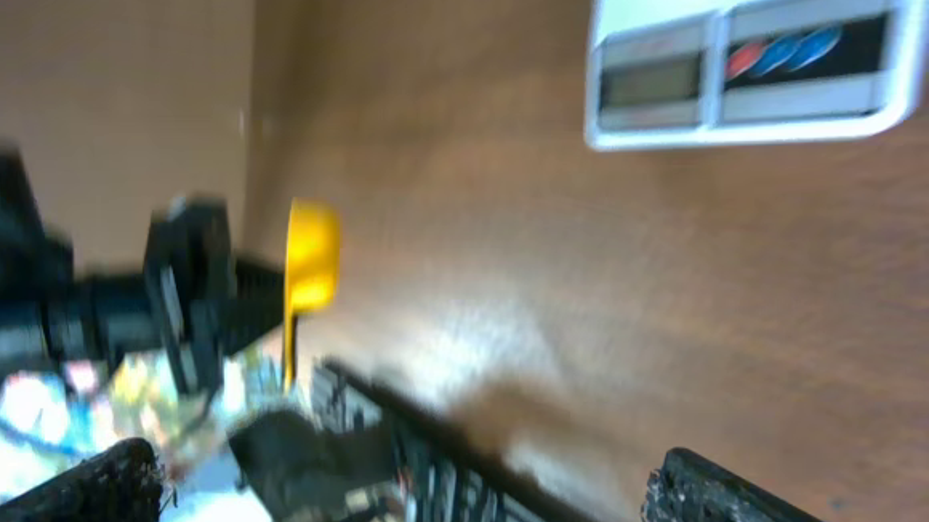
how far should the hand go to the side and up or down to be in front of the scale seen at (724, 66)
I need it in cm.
15.8 right and 6.1 up
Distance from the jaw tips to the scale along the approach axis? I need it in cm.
21.4
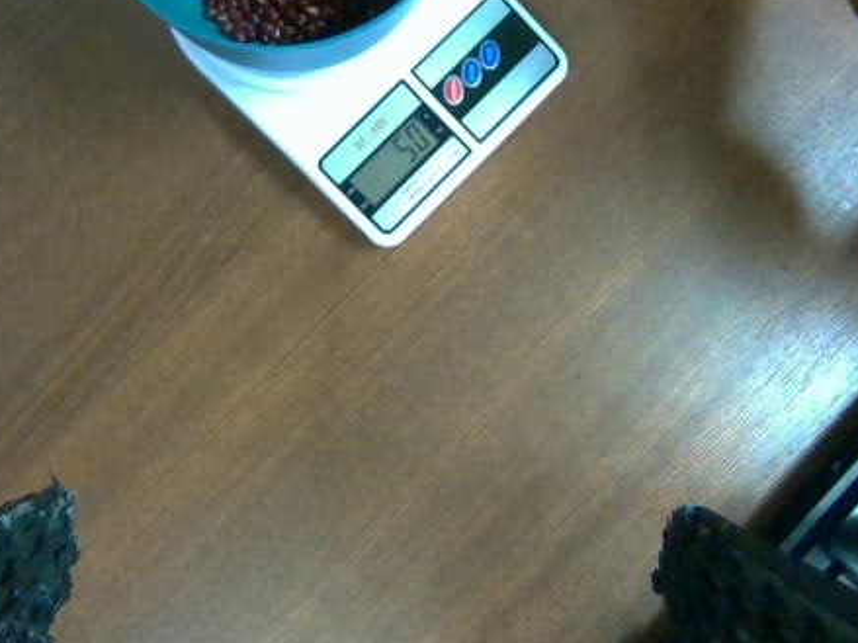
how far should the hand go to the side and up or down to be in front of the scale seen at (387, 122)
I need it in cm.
0.5 right and 1.1 up
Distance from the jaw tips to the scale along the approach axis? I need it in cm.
28.7
